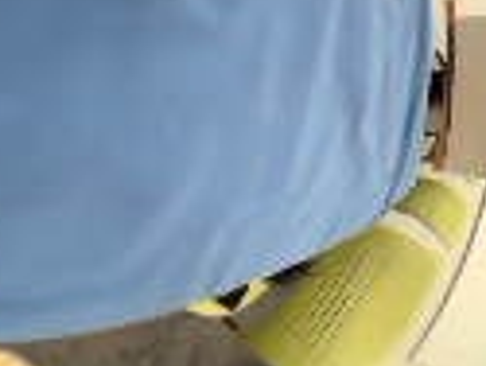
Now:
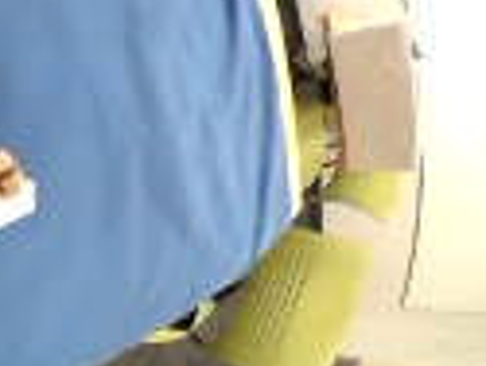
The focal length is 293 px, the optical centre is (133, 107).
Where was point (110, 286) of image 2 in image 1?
[284, 151]
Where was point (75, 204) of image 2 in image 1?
[280, 7]
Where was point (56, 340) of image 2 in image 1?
[199, 213]
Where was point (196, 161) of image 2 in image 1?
[376, 44]
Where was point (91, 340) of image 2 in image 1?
[236, 232]
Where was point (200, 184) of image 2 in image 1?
[375, 75]
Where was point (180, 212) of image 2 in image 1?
[358, 94]
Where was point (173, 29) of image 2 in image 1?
out of view
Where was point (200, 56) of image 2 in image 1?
out of view
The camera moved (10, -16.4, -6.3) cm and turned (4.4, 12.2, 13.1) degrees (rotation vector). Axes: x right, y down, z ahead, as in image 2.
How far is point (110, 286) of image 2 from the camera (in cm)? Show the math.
Match in image 1: (284, 151)
Lens distortion: too large to triangulate
Depth ≈ 28.5 cm
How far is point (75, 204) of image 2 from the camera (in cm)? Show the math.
Match in image 1: (280, 7)
Lens distortion: too large to triangulate
Depth ≈ 27.0 cm
